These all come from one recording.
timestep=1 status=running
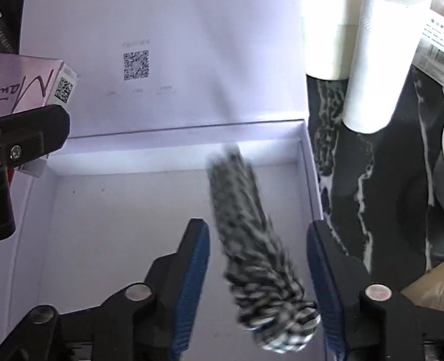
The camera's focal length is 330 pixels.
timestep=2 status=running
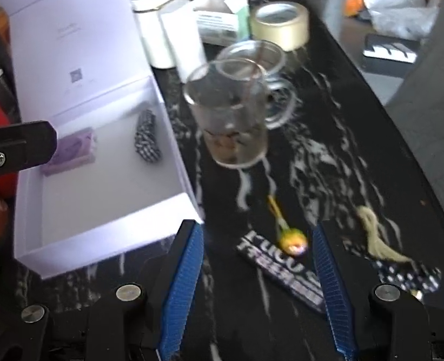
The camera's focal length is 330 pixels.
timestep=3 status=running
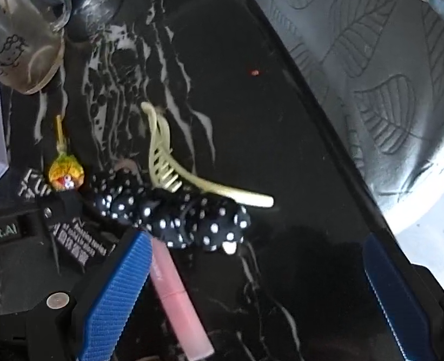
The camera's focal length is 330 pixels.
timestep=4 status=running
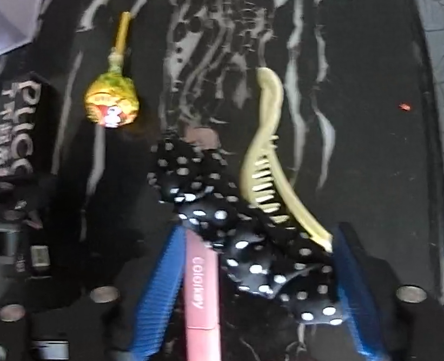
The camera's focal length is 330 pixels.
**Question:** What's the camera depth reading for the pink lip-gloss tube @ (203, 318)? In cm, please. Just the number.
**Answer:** 14.0

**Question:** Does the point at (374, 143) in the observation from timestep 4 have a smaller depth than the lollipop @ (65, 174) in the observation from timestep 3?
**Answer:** Yes

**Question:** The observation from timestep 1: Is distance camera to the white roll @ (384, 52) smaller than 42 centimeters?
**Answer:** Yes

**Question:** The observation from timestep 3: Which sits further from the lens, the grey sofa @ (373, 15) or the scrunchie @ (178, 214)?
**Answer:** grey sofa

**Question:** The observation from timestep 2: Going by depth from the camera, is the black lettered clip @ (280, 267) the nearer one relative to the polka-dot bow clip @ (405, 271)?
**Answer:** No

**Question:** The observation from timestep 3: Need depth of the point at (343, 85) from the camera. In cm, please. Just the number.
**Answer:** 36.9

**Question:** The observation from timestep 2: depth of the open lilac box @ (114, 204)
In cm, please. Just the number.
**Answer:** 41.1

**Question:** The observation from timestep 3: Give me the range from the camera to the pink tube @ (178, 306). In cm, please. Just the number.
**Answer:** 18.0

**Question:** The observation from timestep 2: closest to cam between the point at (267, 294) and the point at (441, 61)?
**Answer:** point at (267, 294)

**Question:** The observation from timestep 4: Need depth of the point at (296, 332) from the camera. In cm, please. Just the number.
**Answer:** 14.6

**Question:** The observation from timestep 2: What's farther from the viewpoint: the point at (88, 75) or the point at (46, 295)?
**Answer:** point at (88, 75)

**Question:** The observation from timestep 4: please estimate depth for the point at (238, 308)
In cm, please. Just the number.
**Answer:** 15.2

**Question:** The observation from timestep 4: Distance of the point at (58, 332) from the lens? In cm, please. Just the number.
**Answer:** 7.1

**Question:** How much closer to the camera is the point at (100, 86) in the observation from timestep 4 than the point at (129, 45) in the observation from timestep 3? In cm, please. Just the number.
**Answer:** 10.8

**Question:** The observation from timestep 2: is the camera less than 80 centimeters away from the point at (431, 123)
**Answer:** Yes

